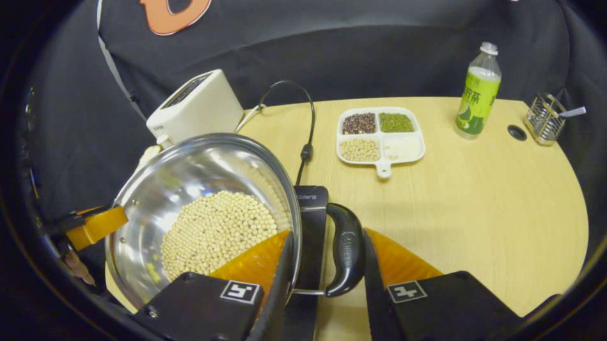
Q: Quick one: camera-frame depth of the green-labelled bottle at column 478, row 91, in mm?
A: approximately 261 millimetres
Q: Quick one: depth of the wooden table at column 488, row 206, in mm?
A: approximately 236 millimetres
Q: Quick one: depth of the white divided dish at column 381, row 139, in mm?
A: approximately 361 millimetres
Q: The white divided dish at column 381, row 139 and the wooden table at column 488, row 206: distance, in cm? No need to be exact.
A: approximately 23 centimetres
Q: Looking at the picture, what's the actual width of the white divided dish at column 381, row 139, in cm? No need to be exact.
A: approximately 16 centimetres
